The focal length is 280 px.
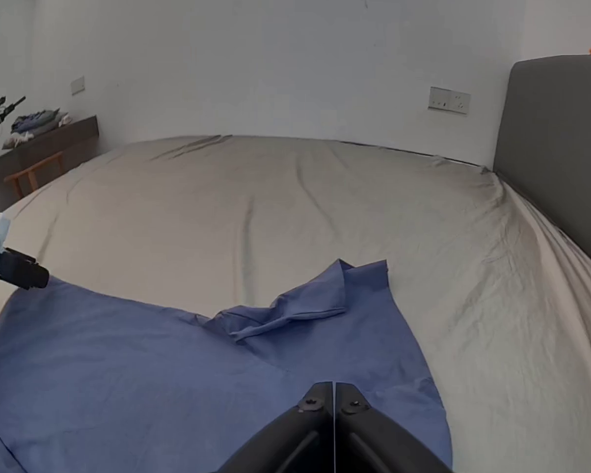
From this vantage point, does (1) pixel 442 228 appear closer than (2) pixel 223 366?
No

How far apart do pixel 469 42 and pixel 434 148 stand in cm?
50.4

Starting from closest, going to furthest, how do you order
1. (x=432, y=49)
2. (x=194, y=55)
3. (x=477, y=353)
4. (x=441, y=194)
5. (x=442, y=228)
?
(x=477, y=353)
(x=442, y=228)
(x=441, y=194)
(x=432, y=49)
(x=194, y=55)

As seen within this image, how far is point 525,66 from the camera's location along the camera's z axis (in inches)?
25.71

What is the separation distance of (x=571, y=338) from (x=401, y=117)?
1.056 m

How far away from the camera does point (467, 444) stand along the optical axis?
16.2 centimetres

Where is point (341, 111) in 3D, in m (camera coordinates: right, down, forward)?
(0.183, -0.544, 1.128)

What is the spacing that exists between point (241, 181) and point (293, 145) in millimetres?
444

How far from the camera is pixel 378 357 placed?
25.0cm

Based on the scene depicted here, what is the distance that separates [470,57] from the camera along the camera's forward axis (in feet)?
2.765

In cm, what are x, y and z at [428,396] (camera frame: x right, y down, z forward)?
(12.1, 14.8, 20.9)

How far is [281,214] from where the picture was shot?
0.546 metres

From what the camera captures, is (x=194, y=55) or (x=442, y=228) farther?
(x=194, y=55)

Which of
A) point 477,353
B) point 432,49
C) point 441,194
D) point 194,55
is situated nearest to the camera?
point 477,353

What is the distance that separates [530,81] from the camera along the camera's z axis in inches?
24.77

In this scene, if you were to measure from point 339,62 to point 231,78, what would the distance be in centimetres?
49.5

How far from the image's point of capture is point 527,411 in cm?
17.0

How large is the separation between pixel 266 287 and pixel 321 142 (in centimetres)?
91.5

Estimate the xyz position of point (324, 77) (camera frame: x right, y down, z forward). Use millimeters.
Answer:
(101, -680, 1075)

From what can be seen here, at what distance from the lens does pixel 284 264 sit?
1.334ft

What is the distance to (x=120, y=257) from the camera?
0.439 metres

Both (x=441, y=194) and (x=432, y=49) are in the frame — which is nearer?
(x=441, y=194)

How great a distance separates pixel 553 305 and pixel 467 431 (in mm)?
277
